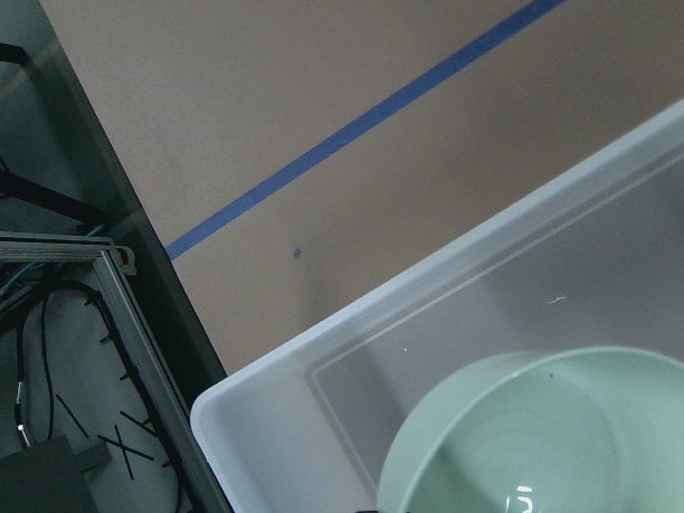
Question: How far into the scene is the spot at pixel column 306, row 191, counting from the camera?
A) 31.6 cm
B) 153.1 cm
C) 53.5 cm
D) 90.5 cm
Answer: A) 31.6 cm

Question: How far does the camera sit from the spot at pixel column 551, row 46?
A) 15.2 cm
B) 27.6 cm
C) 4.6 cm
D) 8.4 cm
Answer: B) 27.6 cm

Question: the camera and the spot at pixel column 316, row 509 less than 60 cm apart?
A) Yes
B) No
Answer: A) Yes

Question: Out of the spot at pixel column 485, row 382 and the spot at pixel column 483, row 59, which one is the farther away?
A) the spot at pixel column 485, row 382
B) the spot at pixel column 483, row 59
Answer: B) the spot at pixel column 483, row 59

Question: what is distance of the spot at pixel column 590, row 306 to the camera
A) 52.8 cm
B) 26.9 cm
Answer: B) 26.9 cm

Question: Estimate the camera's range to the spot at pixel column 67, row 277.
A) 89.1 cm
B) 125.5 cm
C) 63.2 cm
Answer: B) 125.5 cm

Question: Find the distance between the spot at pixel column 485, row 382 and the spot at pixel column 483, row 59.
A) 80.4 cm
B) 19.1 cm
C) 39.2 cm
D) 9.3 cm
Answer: B) 19.1 cm

